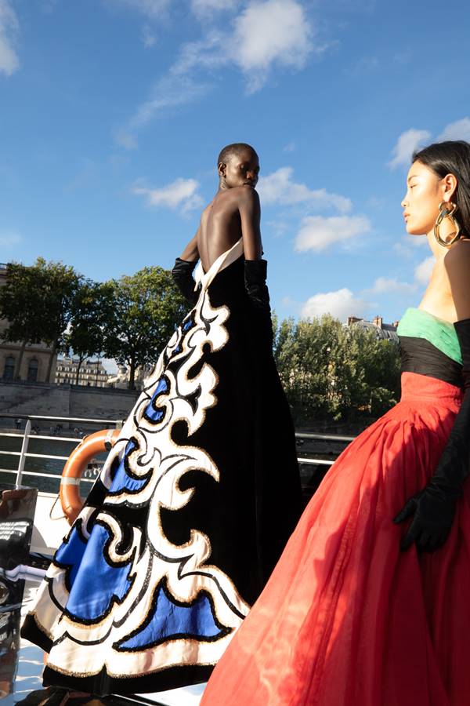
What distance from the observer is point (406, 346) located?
164 cm

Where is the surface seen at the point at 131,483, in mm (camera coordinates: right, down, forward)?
(-361, 457, 2092)

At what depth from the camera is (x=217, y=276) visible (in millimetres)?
2398

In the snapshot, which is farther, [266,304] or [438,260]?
[266,304]

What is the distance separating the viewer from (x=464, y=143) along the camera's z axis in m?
1.72

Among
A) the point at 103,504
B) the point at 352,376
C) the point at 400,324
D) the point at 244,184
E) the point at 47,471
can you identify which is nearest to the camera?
the point at 400,324

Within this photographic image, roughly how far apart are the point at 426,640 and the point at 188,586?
3.08ft

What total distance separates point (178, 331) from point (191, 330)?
93 millimetres

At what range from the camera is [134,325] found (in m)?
48.9

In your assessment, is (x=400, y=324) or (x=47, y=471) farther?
(x=47, y=471)

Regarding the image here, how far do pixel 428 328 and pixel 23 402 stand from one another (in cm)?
4591

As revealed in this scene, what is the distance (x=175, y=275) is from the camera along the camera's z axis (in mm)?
2791

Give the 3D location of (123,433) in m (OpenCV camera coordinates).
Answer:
(-0.42, 0.30, 2.24)

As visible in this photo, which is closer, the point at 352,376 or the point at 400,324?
the point at 400,324

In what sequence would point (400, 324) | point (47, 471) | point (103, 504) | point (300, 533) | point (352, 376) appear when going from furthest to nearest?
point (352, 376)
point (47, 471)
point (103, 504)
point (400, 324)
point (300, 533)

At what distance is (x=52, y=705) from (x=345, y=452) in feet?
4.97

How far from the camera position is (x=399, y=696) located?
1115 millimetres

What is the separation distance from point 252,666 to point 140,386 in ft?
185

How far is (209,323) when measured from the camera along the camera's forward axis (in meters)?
2.32

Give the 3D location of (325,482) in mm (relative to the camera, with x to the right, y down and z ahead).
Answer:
(223, 320, 1475)

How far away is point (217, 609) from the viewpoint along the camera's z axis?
1911 millimetres

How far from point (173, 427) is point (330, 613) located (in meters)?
1.03

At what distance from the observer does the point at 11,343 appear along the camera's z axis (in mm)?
58031
